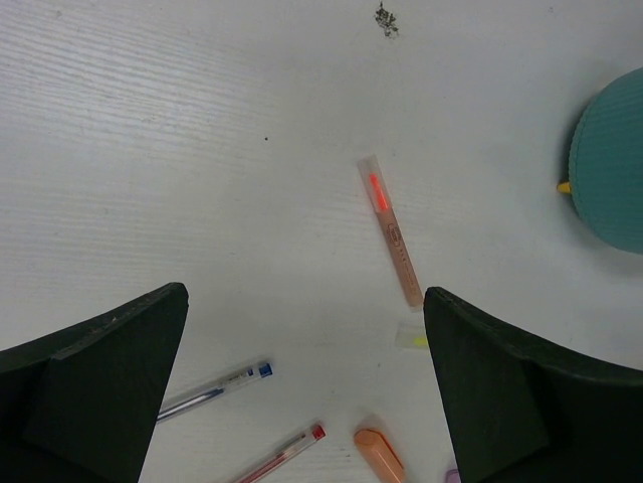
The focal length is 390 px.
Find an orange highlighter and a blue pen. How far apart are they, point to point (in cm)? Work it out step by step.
Orange highlighter: at (369, 168), depth ~ 27.3 cm
Blue pen: at (257, 371), depth ~ 26.8 cm
Difference across the image ~ 15.9 cm
Depth difference = 27.3 - 26.8 = 0.5 cm
Total distance = sqrt(difference across the image**2 + depth difference**2) = sqrt(15.9**2 + 0.5**2) = 15.9 cm
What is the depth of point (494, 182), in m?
0.302
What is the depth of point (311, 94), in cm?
25.8
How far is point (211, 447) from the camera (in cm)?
26.5
